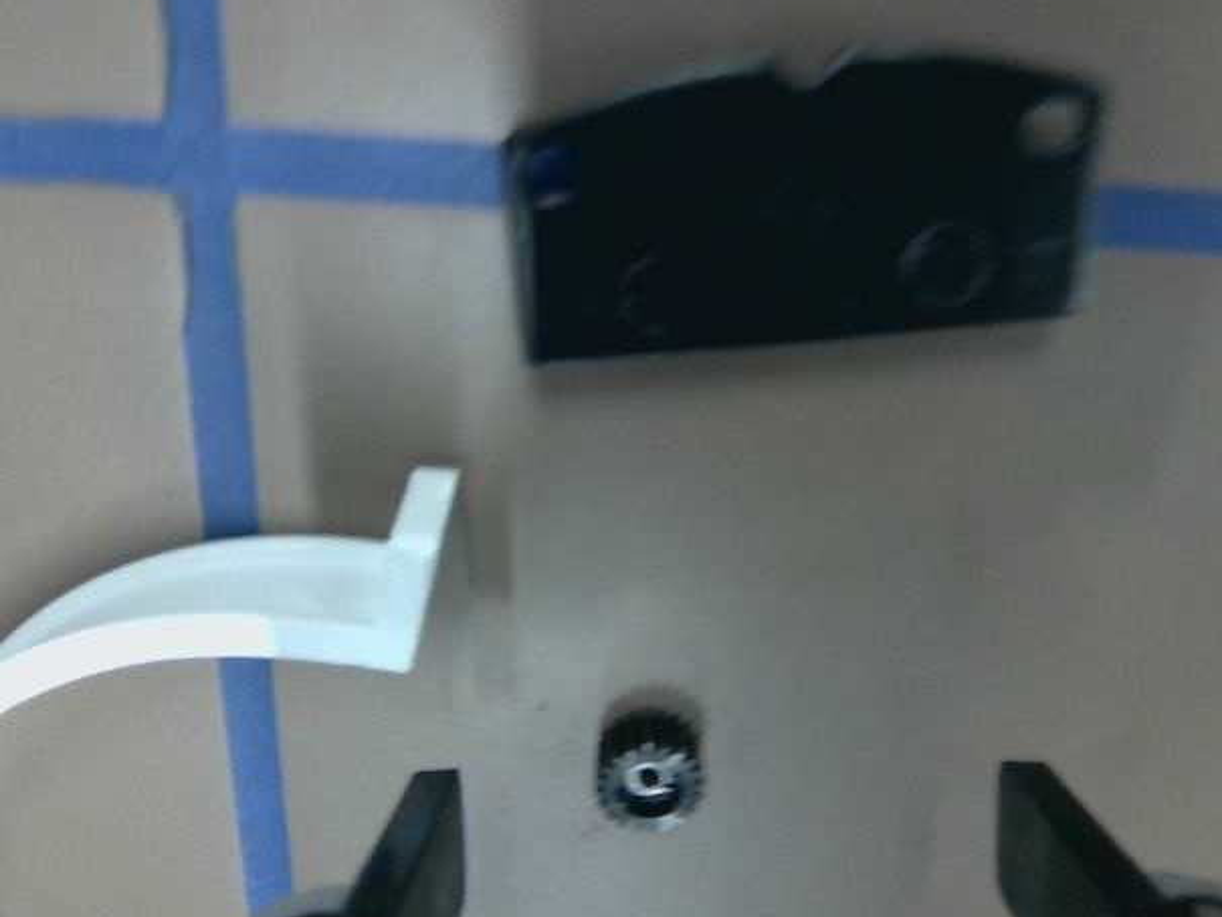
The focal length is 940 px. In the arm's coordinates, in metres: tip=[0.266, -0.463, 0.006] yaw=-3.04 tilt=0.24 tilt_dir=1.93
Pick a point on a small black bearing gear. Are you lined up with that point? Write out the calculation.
Small black bearing gear: at (649, 760)
Going straight down, the gripper lands at: (706, 700)
Gap right in the image ≈ -0.012 m
Gap up in the image ≈ -0.009 m
Image right, in the arm's axes = (cos(yaw), sin(yaw)) = (cos(-3.04), sin(-3.04)) = (-0.995, -0.101)
Image up, in the arm's axes = (-sin(yaw), cos(yaw)) = (0.101, -0.995)
Move = gap right · image right + gap up · image up = -0.012 · (-0.995, -0.101) + (-0.009) · (0.101, -0.995) = (0.011, 0.010) m
New position = tip + move = (0.266, -0.463) + (0.011, 0.010) = (0.277, -0.453) m
Distance to move = √(0.011² + 0.010²) = 0.015 m
Lined up (within 0.02 m)? 0.015 < 0.02, so yes
